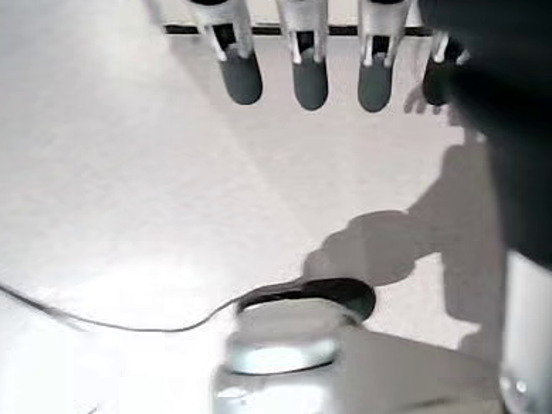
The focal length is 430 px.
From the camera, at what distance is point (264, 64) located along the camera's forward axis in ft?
2.34

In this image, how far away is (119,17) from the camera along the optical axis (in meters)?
0.73

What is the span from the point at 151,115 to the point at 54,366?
366mm

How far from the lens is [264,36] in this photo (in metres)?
0.72

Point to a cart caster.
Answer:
[267,397]

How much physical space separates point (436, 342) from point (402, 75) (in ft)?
1.39

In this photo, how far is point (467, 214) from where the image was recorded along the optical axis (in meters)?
0.65

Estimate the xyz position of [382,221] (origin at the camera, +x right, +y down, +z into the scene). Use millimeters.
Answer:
(163, 21, 651)

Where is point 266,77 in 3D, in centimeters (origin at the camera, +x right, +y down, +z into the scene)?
(-1.0, -19.7, 70.8)

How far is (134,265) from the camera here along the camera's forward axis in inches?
25.07

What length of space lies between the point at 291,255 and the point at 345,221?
9.7 centimetres

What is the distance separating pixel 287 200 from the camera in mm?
661

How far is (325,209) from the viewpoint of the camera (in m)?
0.66

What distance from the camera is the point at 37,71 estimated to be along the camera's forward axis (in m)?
0.71

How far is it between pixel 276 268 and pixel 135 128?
0.935 ft
